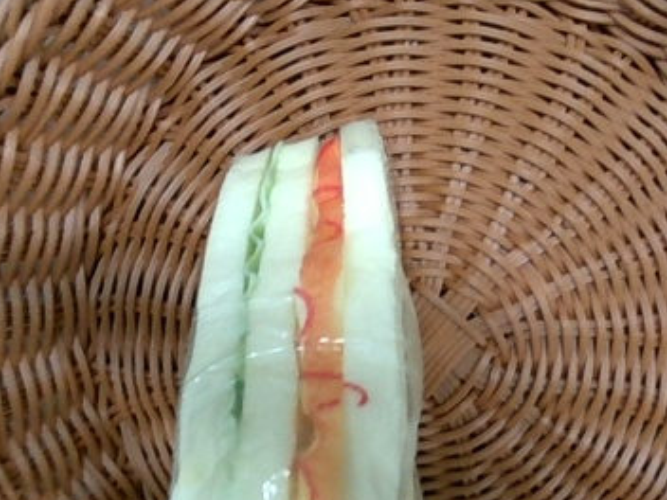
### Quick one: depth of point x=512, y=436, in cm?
23.3cm, roughly.

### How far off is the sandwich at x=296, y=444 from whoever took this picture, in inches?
That's 5.9in.

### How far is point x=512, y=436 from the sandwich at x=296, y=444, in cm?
I'd say 10.7cm.

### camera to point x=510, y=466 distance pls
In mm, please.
Depth: 233mm.

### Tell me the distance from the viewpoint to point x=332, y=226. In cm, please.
Close to 18.4cm.

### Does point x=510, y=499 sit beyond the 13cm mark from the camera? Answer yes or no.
Yes

